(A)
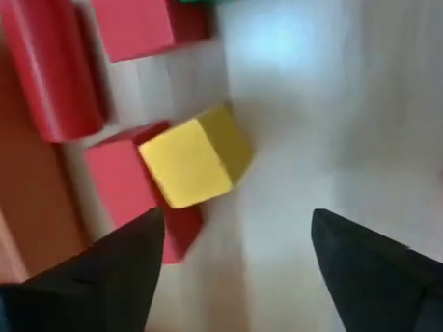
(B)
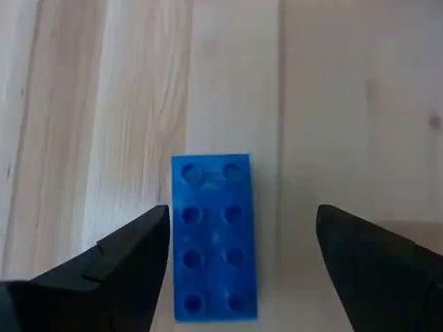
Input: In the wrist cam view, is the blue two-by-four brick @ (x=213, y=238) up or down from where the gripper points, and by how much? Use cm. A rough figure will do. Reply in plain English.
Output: The gripper's vertical error to the blue two-by-four brick @ (x=213, y=238), expressed in its own frame, is 1cm down.
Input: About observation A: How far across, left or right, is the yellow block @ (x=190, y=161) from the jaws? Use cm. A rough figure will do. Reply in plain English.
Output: To line the gripper up with the yellow block @ (x=190, y=161), it needs to move 2cm left.
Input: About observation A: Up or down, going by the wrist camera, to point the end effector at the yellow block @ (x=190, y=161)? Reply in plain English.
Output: The gripper, to aim squarely at the yellow block @ (x=190, y=161), must move in the image up.
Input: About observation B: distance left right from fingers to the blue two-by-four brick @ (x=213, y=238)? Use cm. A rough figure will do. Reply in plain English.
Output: Relative to the jaws, the side-to-side position of the blue two-by-four brick @ (x=213, y=238) is 1cm left.
